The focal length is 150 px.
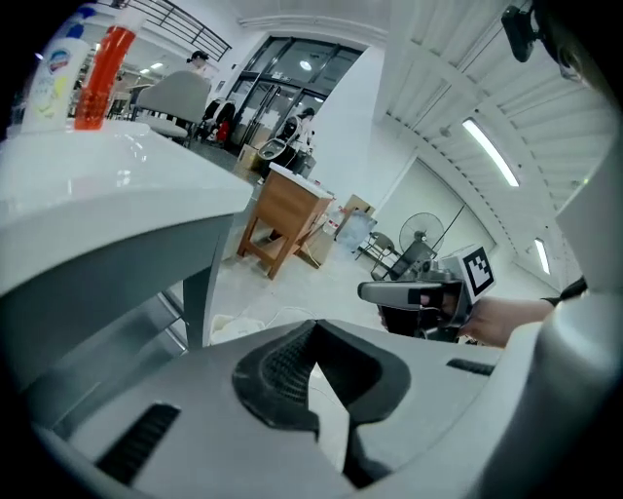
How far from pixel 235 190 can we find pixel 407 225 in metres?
2.525

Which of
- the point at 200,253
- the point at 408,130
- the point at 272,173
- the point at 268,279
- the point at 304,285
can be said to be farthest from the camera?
the point at 408,130

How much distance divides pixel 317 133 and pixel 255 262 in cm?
324.9

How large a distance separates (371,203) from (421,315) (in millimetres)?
3322

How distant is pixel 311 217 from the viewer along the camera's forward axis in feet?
3.366

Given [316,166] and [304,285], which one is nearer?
[304,285]

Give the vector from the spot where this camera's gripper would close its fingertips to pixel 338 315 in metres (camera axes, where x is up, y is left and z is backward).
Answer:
(-0.569, -0.220, -1.144)

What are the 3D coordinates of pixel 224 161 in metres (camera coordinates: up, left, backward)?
(1.750, 1.812, -2.492)

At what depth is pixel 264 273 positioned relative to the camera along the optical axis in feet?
3.914

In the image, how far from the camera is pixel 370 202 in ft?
10.152

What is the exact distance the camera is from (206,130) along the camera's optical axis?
3.091 metres

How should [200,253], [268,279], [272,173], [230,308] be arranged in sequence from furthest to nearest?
[268,279] → [272,173] → [230,308] → [200,253]

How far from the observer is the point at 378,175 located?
2.887 meters

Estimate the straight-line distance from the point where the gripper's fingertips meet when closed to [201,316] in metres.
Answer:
0.281

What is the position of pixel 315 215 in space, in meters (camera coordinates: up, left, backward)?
(0.247, -0.022, -1.157)

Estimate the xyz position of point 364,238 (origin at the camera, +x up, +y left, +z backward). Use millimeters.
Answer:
(176, -1064, -2942)

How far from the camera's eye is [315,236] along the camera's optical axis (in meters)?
2.292

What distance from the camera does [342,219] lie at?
274.4 cm

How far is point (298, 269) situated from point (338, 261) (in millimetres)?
890

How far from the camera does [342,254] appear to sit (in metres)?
2.563

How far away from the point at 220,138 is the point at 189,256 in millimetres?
5254

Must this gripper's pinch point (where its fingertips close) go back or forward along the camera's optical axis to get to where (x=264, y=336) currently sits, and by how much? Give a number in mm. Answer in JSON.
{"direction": "back", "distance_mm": 32}

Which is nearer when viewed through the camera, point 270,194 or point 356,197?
point 270,194

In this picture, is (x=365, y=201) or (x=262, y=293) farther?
(x=365, y=201)

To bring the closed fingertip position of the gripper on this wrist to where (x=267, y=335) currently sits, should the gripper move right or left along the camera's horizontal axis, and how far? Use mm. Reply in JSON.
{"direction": "left", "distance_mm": 36}

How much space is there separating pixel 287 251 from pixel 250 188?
0.904 m

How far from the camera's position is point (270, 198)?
960 mm
